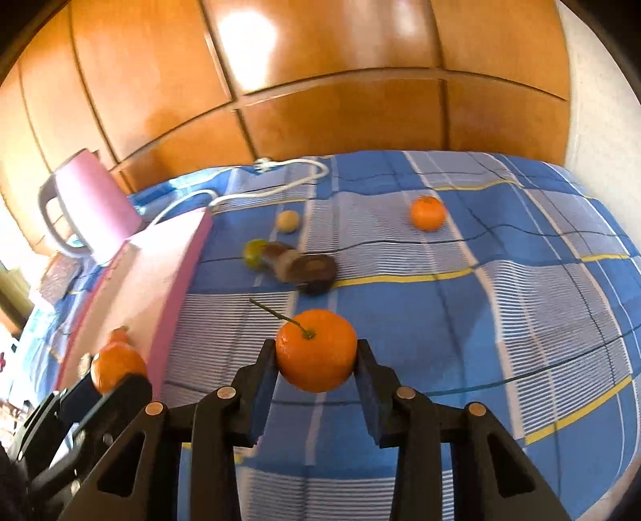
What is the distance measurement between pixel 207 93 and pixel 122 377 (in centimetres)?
50.2

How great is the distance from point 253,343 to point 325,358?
10.8cm

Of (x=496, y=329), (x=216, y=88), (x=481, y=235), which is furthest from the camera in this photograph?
(x=216, y=88)

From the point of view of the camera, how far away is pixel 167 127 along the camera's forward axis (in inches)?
15.43

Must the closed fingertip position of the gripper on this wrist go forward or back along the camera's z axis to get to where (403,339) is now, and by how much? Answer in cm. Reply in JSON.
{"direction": "forward", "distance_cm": 3.7}

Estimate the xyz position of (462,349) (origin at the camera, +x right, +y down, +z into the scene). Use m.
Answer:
(0.101, 0.048, 0.141)

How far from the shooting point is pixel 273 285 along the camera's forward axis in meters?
0.238

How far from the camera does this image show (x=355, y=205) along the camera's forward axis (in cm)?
29.8

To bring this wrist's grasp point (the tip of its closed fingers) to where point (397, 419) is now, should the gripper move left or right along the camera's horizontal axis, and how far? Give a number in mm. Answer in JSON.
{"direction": "right", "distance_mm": 26}

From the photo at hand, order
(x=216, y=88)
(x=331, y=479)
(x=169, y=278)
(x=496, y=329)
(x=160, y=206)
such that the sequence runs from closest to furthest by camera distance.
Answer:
(x=331, y=479), (x=496, y=329), (x=169, y=278), (x=216, y=88), (x=160, y=206)

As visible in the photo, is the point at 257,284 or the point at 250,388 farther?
the point at 257,284

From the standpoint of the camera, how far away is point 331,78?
32.9 centimetres

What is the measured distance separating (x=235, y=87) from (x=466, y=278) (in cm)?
48.9

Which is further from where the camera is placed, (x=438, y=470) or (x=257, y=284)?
(x=257, y=284)

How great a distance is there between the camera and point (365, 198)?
305 mm

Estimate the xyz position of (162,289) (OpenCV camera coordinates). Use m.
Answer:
(-0.193, 0.013, 0.268)

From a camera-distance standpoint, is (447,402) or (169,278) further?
(169,278)

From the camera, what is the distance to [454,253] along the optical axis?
0.698 feet

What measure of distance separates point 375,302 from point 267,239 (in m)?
0.155

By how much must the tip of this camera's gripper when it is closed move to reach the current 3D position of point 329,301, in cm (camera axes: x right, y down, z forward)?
(1.1, -1.8, 7.9)

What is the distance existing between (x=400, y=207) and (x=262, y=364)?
0.254 metres

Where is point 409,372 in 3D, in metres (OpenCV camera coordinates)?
(0.062, 0.061, 0.145)

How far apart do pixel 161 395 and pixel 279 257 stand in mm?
167

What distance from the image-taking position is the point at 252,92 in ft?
1.162

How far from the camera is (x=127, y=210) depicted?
14.94 inches

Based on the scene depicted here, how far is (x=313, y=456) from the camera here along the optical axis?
0.120 meters

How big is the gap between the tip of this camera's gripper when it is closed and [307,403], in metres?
0.050
